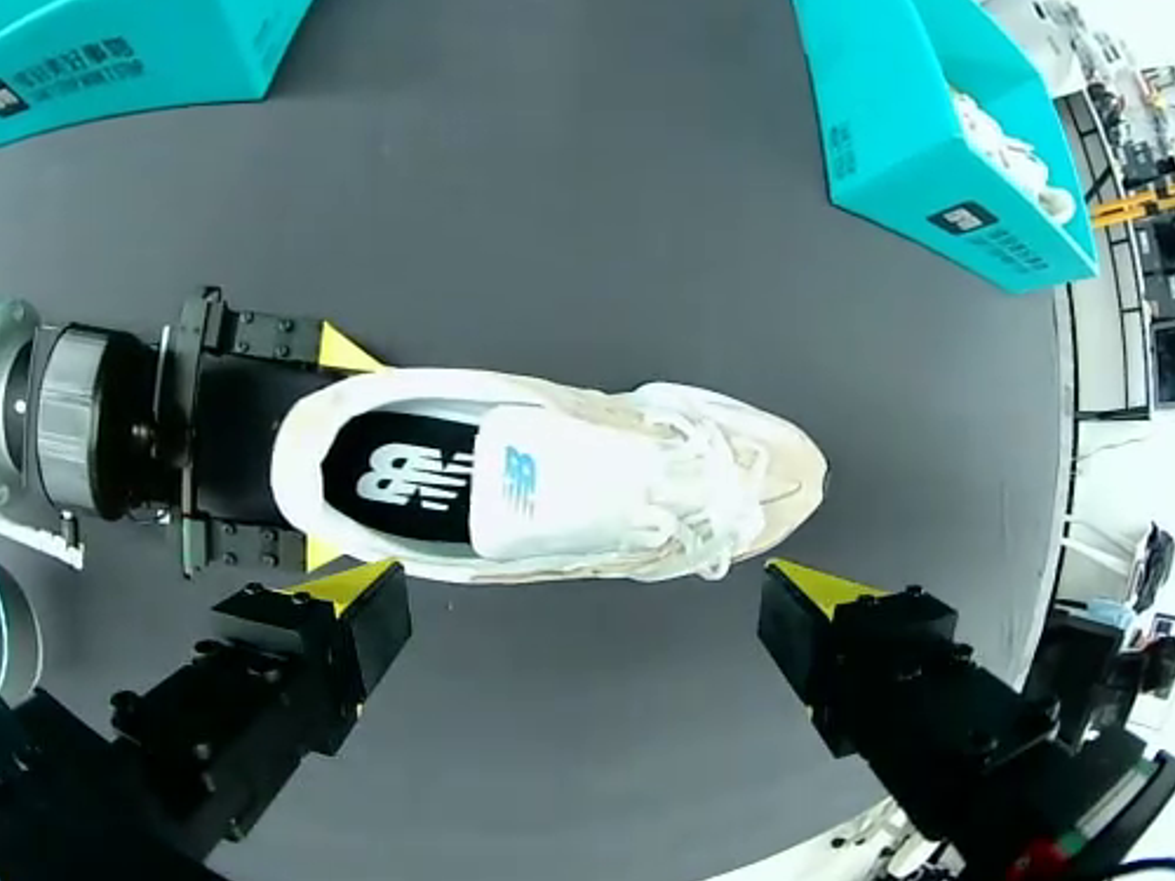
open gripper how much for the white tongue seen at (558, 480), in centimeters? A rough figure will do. 7 centimeters
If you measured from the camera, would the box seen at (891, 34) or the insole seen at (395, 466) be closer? The insole
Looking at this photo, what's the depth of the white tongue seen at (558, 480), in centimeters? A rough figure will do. 19 centimeters
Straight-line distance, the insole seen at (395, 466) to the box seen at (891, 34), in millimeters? 452 millimeters
